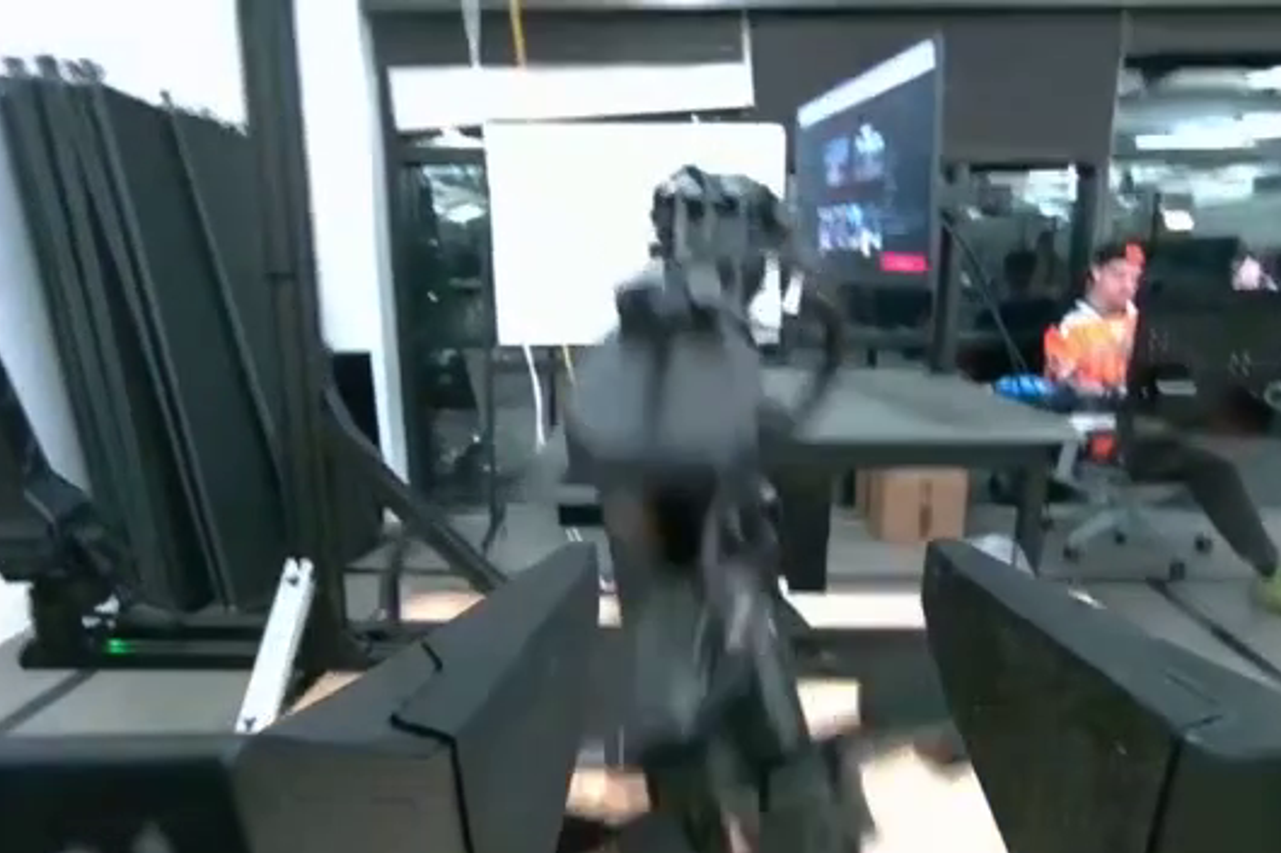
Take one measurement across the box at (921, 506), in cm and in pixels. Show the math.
Physical size ≈ 42.5 cm
Endpoints: (864, 506), (965, 506)
Apparent size = 965 - 864 = 101 px
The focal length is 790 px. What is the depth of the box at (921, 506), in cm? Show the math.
Distance = focal length × physical size / apparent size = 790 × 42.5 / 101 = 332.4 cm
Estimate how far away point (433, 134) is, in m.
3.511
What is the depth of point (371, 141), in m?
3.343
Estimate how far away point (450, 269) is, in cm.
360.7
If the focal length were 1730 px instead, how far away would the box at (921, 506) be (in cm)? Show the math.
Distance = focal length × physical size / apparent size = 1730 × 42.5 / 101 = 728.0 cm
